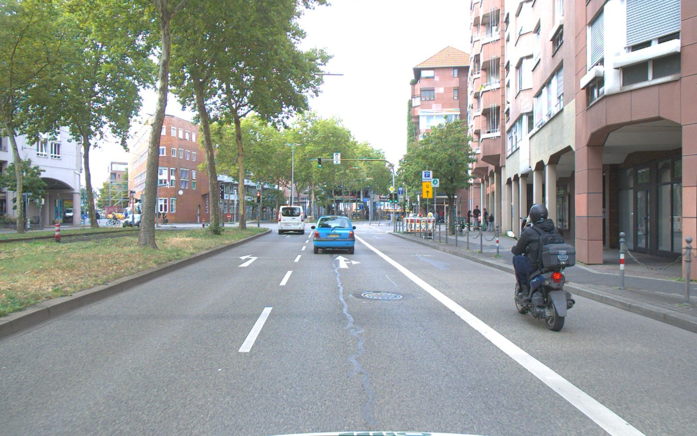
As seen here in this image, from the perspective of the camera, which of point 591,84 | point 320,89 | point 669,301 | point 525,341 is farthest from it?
point 320,89

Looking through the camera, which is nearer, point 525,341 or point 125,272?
point 525,341

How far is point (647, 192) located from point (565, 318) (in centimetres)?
1412

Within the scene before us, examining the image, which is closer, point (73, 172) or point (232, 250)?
point (232, 250)

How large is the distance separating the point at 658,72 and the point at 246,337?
35.5ft

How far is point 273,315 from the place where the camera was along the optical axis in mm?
8711

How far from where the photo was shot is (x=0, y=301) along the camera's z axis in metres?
8.34

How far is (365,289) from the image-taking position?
1166cm

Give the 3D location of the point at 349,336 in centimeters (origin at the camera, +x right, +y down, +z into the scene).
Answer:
(-7, 144, 727)

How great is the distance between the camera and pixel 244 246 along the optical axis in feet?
81.5

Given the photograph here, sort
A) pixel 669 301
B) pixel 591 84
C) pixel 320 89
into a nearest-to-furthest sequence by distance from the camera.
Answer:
1. pixel 669 301
2. pixel 591 84
3. pixel 320 89

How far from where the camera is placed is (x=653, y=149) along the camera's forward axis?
19.0m

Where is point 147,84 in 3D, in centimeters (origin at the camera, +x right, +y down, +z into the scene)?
(-1732, -1040, 4923)

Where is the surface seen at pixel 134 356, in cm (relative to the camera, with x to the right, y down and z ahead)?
(-229, 141, 612)

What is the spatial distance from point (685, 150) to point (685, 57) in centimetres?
185

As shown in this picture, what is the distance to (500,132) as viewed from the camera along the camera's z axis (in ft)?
123

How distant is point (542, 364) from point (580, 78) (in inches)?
539

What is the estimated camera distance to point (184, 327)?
7.60 metres

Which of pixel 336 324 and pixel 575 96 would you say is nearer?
pixel 336 324

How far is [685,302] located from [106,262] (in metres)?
12.4

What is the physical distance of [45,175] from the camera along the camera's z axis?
6605 cm

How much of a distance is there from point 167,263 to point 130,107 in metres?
34.7

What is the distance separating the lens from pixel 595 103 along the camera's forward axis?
15146 mm
